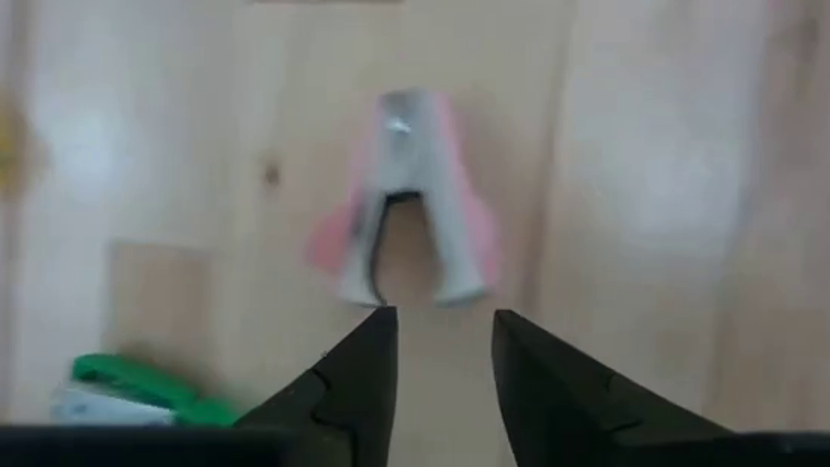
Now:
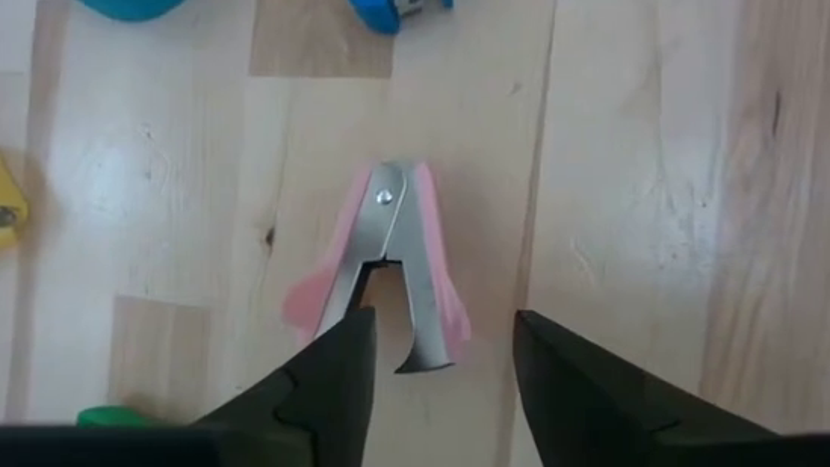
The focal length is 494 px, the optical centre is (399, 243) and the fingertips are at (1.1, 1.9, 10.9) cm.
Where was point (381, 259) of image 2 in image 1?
[400, 193]
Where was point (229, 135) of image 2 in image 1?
[227, 66]
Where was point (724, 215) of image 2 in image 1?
[750, 148]
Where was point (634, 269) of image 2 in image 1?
[655, 208]
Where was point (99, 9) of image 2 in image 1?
out of view
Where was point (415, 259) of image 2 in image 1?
[434, 192]
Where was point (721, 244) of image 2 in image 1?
[745, 180]
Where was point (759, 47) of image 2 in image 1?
out of view
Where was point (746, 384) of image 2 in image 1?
[756, 323]
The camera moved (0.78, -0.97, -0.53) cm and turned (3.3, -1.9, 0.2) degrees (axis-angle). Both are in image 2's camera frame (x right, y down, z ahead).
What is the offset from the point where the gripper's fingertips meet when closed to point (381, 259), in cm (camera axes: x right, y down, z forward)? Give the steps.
In image 1: (400, 193)
Lens distortion: small
Without the rotation = (400, 193) rotated by (-3.3, 1.9, -0.2) degrees = (416, 222)
Shift in y = 222 - 259 = -37 px
Pixels from centre = 222 - 243 = -21 px
Depth = (focal length * move down - pixels from centre * move ahead) / shift = (494 * (-0.97) - (-21) * (-0.53)) / (-37) = (-479.18 - 11.13) / (-37) = -490.31 / (-37) = 13.3 cm
Right of the camera = (x - centre x) * depth / focal length = (381 - 399) * 13.3 / 494 = -0.5 cm
Down from the camera = (y - centre y) * depth / focal length = (259 - 243) * 13.3 / 494 = 0.4 cm
Offset = (right, down, depth) - fingertips = (-0.5, 0.4, 13.3) - (1.1, 1.9, 10.9) = (-1.6, -1.5, 2.4) cm
Is that point where the fingertips would close? no
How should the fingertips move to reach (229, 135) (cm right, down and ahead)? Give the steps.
In image 1: (227, 66)
Lens distortion: small
Without the rotation = (227, 66) rotated by (-3.3, 1.9, -0.2) degrees = (248, 100)
Shift in y = 100 - 135 = -35 px
Pixels from centre = 100 - 243 = -143 px
Depth = (focal length * move down - pixels from centre * move ahead) / shift = (494 * (-0.97) - (-143) * (-0.53)) / (-35) = (-479.18 - 75.79) / (-35) = -554.97 / (-35) = 15.9 cm
Right of the camera = (x - centre x) * depth / focal length = (229 - 399) * 15.9 / 494 = -5.5 cm
Down from the camera = (y - centre y) * depth / focal length = (135 - 243) * 15.9 / 494 = -3.5 cm
Offset = (right, down, depth) - fingertips = (-5.5, -3.5, 15.9) - (1.1, 1.9, 10.9) = (-6.6, -5.4, 5.0) cm
Is that point where the fingertips would close? no
